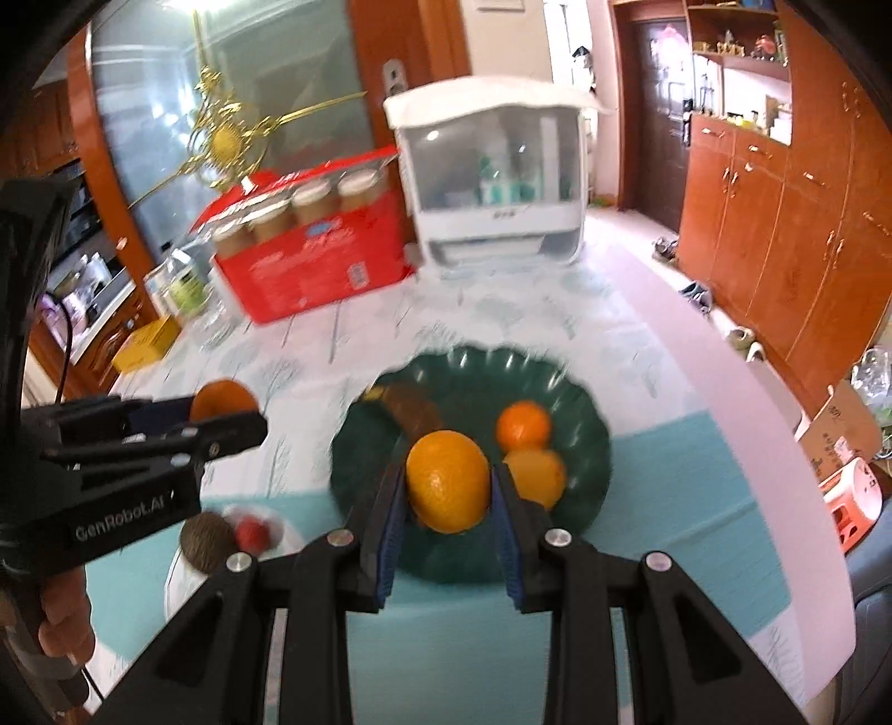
Which direction, left or right, must x grow across the image so that the brown fuzzy fruit seen at (208, 540) gets a smaller x than the paler orange seen at (447, 481)?
A) right B) left
-> A
Seen from the camera, does reaching the paler orange seen at (447, 481) from its right put the hand between the brown fuzzy fruit seen at (208, 540) and the paler orange seen at (447, 481)?
A) no B) yes
-> A
